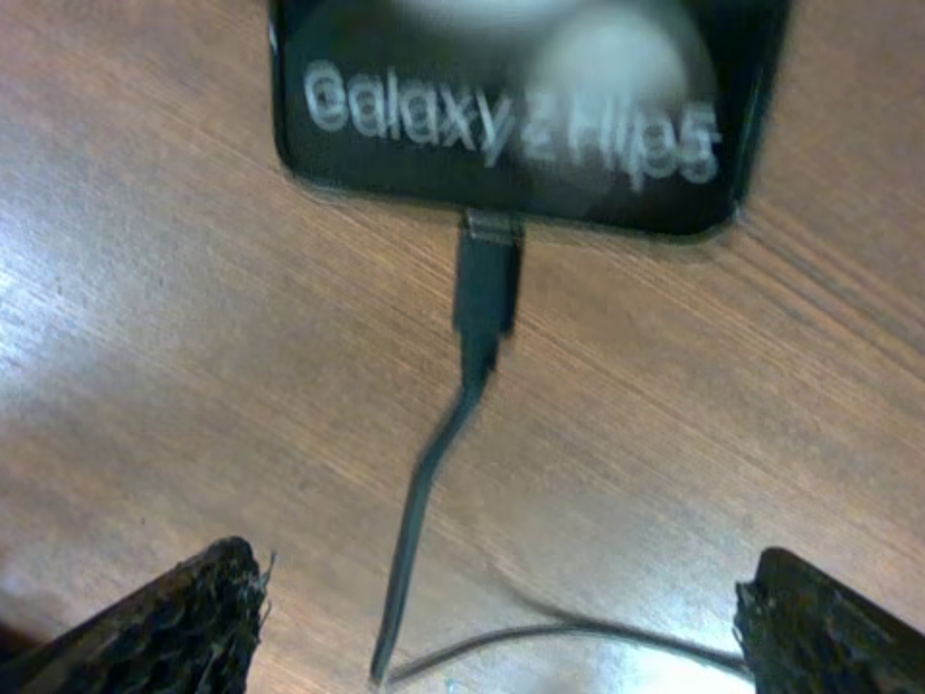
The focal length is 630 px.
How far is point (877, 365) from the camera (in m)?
0.291
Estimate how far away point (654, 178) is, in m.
0.081
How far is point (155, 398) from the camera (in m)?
0.290
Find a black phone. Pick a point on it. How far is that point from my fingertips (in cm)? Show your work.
Where the fingertips would meet: at (507, 575), depth ≈ 9.5 cm
Black phone: at (550, 108), depth ≈ 8.1 cm
Forward = object depth - fingertip depth = 8.1 - 9.5 = -1.4 cm
Right of the fingertips ≈ 0.6 cm
Down from the fingertips ≈ -6.5 cm
Total distance = √(forward² + right² + down²) = √((-1.4)² + 0.6² + (-6.5)²) = 6.7 cm
